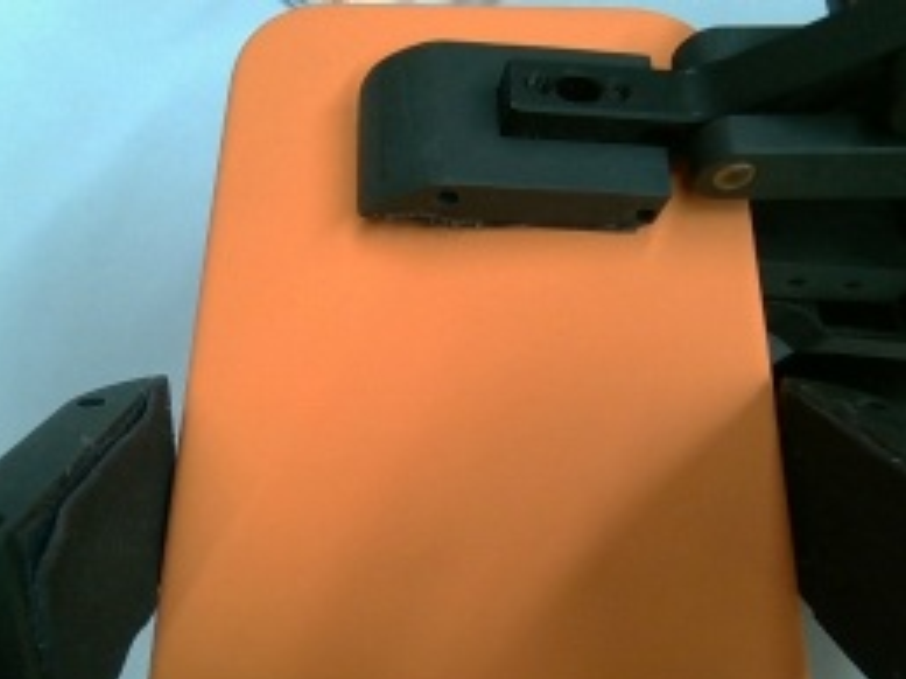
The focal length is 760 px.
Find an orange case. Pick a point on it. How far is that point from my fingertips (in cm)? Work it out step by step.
Where the fingertips would meet: at (491, 433), depth ≈ 11.2 cm
Orange case: at (480, 649), depth ≈ 8.0 cm
Ahead = object depth - fingertip depth = 8.0 - 11.2 = -3.2 cm
Right of the fingertips ≈ -0.4 cm
Down from the fingertips ≈ 2.2 cm
Total distance = √(ahead² + right² + down²) = √((-3.2)² + (-0.4)² + 2.2²) = 3.9 cm
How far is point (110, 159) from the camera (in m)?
0.194
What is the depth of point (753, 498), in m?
0.084
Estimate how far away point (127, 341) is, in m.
0.187
